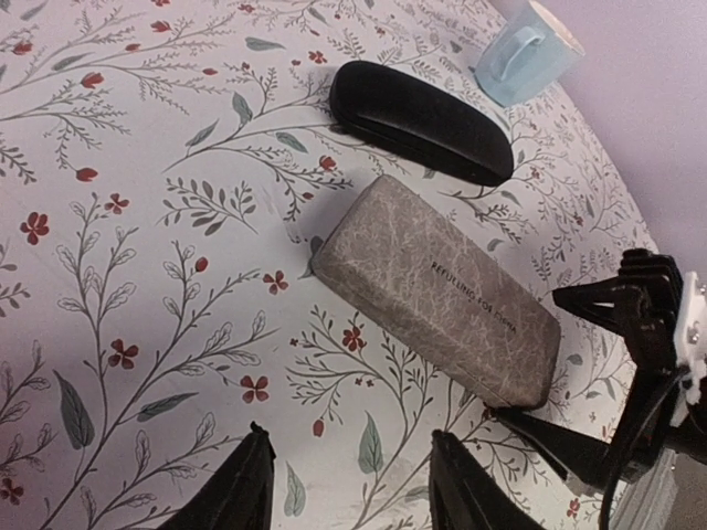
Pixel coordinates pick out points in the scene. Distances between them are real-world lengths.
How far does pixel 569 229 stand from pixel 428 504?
0.979ft

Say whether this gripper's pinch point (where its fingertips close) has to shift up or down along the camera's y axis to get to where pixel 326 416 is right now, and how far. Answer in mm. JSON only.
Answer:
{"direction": "down", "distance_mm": 24}

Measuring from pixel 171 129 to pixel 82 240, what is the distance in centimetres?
8.3

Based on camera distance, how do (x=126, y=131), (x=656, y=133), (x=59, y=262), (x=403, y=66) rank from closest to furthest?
(x=59, y=262) → (x=126, y=131) → (x=403, y=66) → (x=656, y=133)

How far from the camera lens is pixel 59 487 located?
0.10 meters

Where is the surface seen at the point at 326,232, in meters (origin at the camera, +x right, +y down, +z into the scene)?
(-0.013, -0.016, 0.213)

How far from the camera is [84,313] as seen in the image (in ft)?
0.46

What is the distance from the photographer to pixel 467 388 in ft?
0.68

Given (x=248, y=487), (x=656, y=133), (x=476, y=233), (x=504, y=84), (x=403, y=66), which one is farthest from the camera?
(x=656, y=133)

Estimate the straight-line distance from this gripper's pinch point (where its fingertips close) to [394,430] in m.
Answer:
0.10

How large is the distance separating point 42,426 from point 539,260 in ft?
1.16

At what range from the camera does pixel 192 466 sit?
137mm

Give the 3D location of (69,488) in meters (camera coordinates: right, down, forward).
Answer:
(-0.119, 0.097, 0.108)

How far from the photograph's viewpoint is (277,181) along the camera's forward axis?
0.21 m

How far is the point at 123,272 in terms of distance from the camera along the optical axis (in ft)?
0.51

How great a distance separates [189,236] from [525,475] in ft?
0.83

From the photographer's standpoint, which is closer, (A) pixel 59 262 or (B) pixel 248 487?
(B) pixel 248 487

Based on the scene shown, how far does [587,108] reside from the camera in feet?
1.76

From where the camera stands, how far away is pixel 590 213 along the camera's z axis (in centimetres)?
38.3

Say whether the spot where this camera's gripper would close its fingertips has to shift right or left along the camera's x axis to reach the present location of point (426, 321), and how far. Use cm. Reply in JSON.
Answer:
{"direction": "right", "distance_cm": 3.7}

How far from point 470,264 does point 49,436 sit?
0.744ft

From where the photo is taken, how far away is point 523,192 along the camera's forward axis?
1.062ft

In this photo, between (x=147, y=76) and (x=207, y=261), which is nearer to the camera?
(x=207, y=261)

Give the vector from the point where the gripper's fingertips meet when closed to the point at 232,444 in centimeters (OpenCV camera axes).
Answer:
(-5.3, 3.0, 5.5)

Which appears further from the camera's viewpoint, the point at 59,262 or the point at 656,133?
the point at 656,133

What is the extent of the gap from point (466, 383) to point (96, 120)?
0.865ft

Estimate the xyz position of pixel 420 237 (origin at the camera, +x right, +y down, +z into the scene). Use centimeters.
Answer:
(3.6, -1.1, 19.3)
